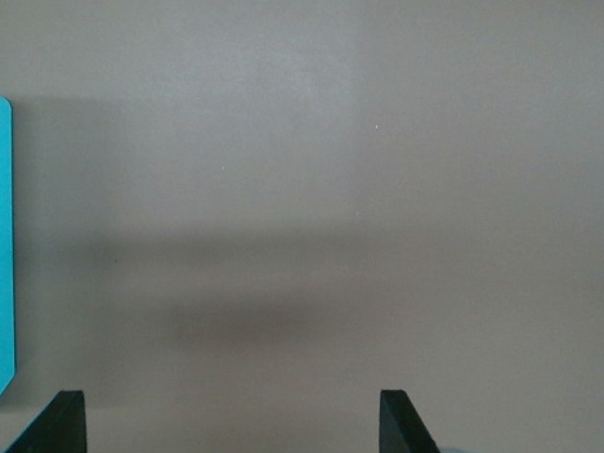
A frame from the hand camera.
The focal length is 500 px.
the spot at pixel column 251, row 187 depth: 52 cm
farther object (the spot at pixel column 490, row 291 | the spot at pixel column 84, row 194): the spot at pixel column 490, row 291
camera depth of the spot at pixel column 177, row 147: 50 cm
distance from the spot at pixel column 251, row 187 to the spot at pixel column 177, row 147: 9 cm
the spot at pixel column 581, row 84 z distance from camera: 54 cm
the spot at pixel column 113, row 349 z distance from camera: 53 cm
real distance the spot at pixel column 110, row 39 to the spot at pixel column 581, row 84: 49 cm
